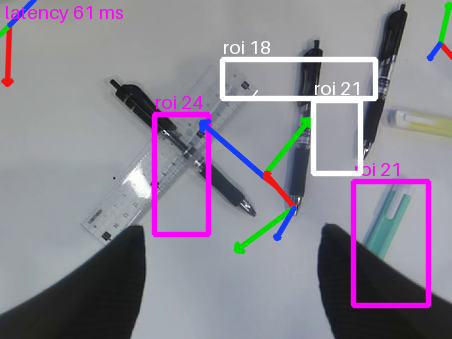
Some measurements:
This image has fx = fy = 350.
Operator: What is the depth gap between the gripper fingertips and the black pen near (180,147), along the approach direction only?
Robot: 14.5 centimetres
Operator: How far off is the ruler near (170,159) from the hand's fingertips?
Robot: 15.0 centimetres
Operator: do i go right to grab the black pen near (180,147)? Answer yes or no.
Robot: No
